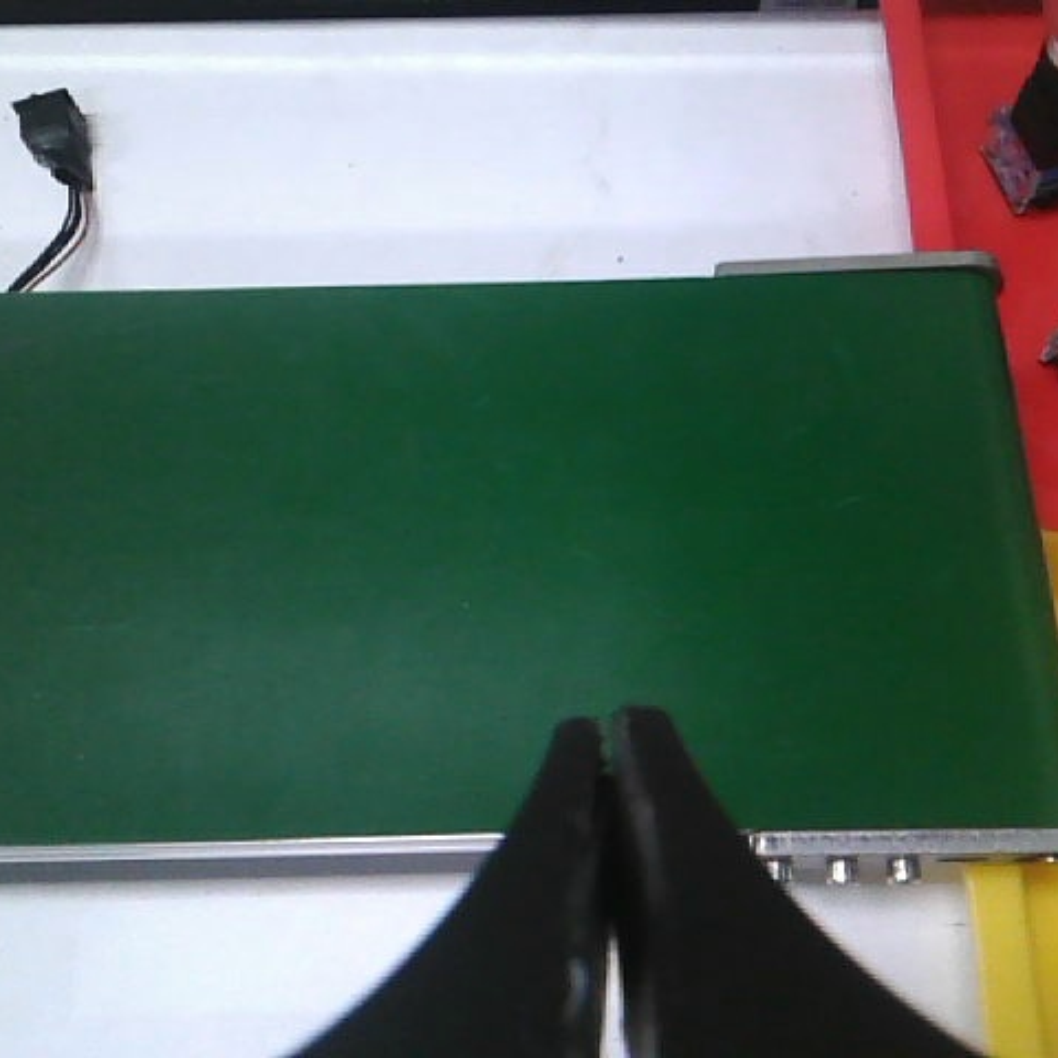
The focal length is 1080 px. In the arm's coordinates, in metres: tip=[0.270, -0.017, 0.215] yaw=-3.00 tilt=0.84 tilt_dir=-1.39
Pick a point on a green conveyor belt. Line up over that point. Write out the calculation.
Green conveyor belt: pixel (461, 549)
Going straight down, the gripper lands at: (660, 936)
Gap right in the image ≈ -0.047 m
Gap up in the image ≈ 0.090 m
Image right, in the arm's axes = (cos(yaw), sin(yaw)) = (cos(-3.00), sin(-3.00)) = (-0.990, -0.141)
Image up, in the arm's axes = (-sin(yaw), cos(yaw)) = (0.141, -0.990)
Move = gap right × image right + gap up × image up = -0.047 × (-0.990, -0.141) + 0.090 × (0.141, -0.990) = (0.059, -0.082) m
New position = tip + move = (0.270, -0.017) + (0.059, -0.082) = (0.329, -0.099) m
Distance to move = √(0.059² + (-0.082)²) = 0.101 m
Lined up before moving (within 0.02 m)? 0.101 ≥ 0.02, so no
